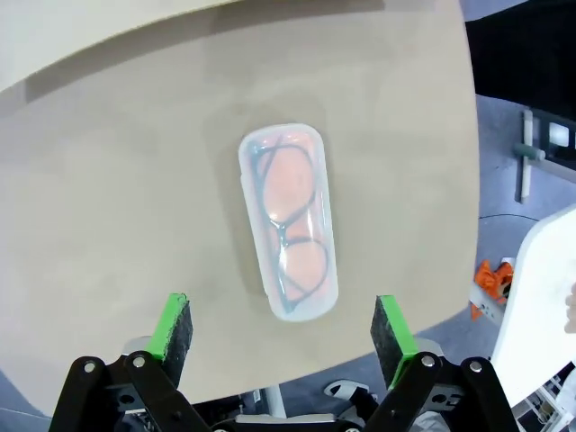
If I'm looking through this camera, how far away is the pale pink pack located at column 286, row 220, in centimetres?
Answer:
26.8 centimetres
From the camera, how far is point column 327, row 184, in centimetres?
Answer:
26.3 centimetres
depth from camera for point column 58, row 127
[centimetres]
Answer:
20.0 centimetres
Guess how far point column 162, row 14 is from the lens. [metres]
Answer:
0.153 metres
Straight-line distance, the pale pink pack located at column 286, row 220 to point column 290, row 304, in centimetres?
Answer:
8.5 centimetres
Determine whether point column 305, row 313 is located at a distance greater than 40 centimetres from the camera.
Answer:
no
